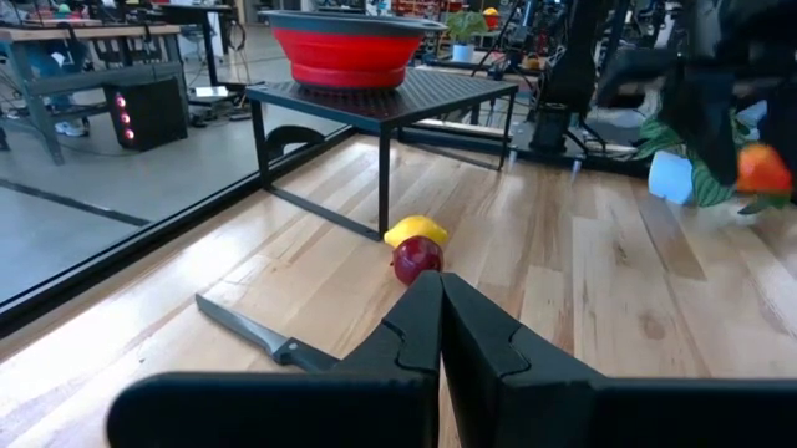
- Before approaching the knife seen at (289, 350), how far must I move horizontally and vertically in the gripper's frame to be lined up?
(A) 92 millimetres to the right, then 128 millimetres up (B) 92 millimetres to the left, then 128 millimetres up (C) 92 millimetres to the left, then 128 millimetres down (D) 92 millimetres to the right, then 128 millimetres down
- (C)
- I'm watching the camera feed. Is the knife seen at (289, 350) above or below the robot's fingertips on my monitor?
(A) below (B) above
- (A)
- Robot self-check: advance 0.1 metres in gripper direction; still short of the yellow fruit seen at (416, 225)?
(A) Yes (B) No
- (A)
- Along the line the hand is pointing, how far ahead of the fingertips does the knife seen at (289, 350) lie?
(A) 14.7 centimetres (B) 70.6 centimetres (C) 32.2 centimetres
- (A)
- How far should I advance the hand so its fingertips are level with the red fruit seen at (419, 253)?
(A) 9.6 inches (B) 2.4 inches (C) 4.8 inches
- (A)
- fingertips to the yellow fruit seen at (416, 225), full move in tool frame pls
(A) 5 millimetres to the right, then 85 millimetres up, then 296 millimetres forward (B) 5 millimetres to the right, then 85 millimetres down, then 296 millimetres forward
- (B)
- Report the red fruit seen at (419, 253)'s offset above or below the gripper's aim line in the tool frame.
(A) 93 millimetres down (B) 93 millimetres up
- (A)
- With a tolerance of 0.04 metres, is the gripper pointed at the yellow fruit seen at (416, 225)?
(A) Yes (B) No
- (B)
